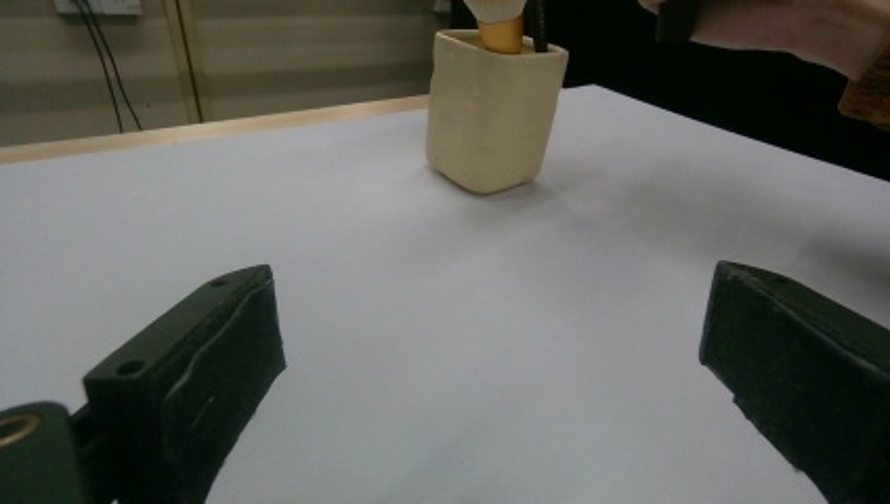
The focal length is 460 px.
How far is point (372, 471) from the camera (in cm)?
17.3
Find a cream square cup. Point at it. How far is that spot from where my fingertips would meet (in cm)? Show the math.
Where the fingertips would meet: at (484, 282), depth ~ 11.4 cm
Cream square cup: at (492, 89), depth ~ 31.1 cm
Ahead = object depth - fingertip depth = 31.1 - 11.4 = 19.7 cm
Right of the fingertips ~ 2.2 cm
Down from the fingertips ~ -11.9 cm
Total distance = sqrt(ahead**2 + right**2 + down**2) = sqrt(19.7**2 + 2.2**2 + (-11.9)**2) = 23.1 cm
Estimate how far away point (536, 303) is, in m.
0.266
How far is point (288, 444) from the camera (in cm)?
17.8
